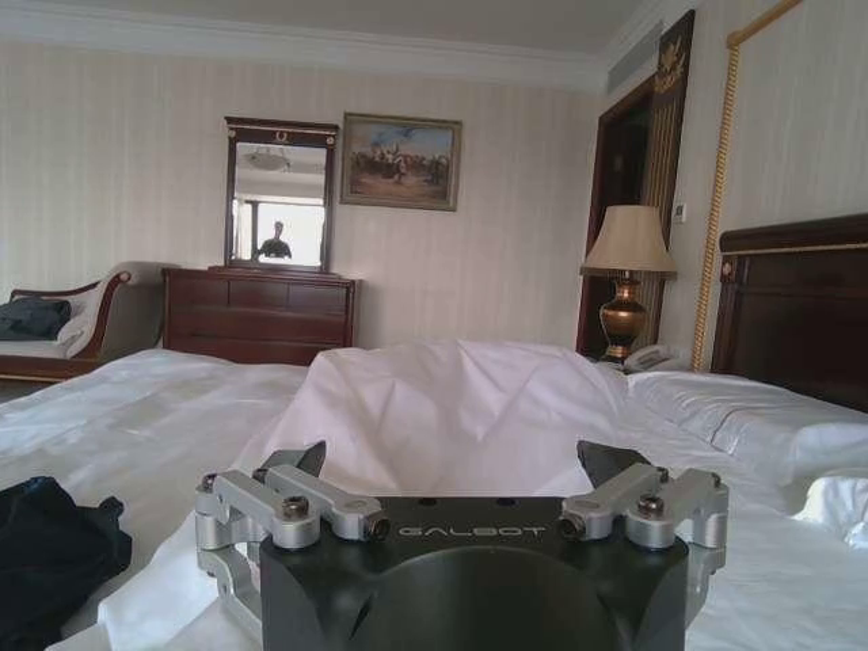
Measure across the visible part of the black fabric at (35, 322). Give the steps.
Actual span ≈ 25.9 cm
Edges: (35, 297), (35, 339)
Span in the image = 339 - 297 = 42 px
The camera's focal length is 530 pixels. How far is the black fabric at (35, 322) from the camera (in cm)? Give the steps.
Depth = focal length · actual span / span in the image = 530 · 25.9 / 42 = 326.8 cm
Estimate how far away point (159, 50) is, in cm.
346.0
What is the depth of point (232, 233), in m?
3.57
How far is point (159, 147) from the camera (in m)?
3.53
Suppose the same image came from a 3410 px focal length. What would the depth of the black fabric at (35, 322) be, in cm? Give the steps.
Depth = focal length · actual span / span in the image = 3410 · 25.9 / 42 = 2102.8 cm
